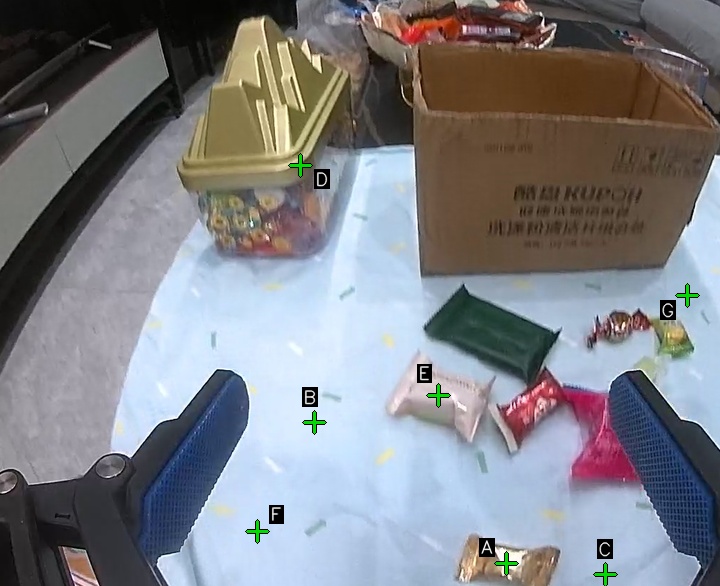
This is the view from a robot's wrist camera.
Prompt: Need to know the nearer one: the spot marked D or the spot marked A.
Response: The spot marked A

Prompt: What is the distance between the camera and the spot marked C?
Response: 19.5 centimeters

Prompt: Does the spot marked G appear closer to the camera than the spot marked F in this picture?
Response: No

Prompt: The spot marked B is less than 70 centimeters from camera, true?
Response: Yes

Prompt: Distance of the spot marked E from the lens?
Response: 27.2 centimeters

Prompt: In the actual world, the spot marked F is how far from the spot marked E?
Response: 14.9 centimeters

